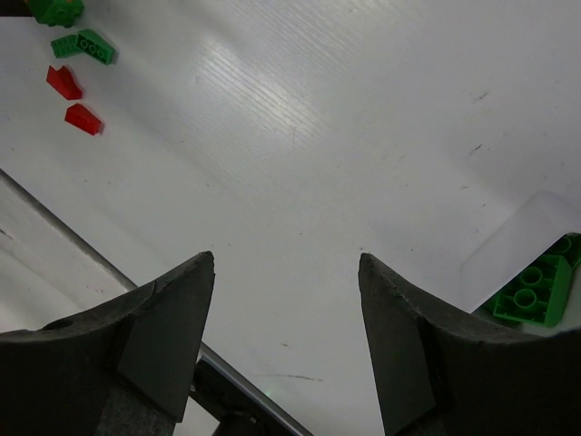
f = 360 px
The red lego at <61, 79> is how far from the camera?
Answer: The depth is 36.1 centimetres.
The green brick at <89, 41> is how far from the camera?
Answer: The depth is 33.2 centimetres.
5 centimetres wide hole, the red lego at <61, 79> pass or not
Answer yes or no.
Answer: yes
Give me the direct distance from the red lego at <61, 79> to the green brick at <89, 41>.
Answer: Straight line: 6.0 centimetres.
